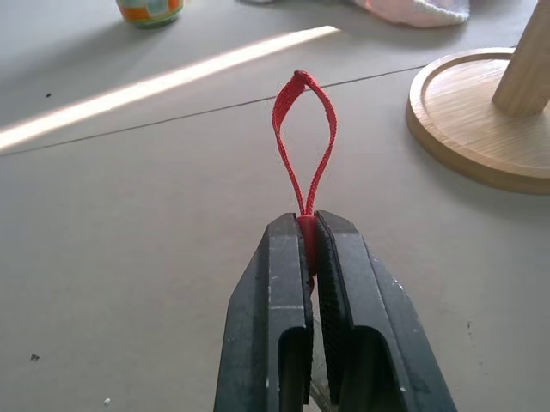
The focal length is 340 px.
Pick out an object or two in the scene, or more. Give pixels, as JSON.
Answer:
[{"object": "red keychain", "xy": [305, 150]}]

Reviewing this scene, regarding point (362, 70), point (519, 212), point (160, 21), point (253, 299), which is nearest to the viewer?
point (253, 299)

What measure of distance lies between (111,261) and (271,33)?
0.880 ft

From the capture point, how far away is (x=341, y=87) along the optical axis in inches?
10.36

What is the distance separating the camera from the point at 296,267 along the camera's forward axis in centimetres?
7.0

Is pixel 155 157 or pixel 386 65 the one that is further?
pixel 386 65

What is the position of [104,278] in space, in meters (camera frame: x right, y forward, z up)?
(-0.088, 0.175, -0.037)

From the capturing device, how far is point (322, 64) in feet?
0.948

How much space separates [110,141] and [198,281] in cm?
14.9

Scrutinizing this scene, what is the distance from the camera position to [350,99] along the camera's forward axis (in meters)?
0.253

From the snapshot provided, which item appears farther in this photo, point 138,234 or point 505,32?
point 505,32

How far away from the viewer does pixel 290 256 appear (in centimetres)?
7.3

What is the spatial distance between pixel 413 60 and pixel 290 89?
0.710 feet

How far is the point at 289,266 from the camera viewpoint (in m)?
0.070

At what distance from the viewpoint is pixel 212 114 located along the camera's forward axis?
0.857 feet

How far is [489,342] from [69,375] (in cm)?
17.7

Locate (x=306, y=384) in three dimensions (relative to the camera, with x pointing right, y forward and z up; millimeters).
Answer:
(6, 64, -34)

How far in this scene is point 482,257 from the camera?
0.527ft
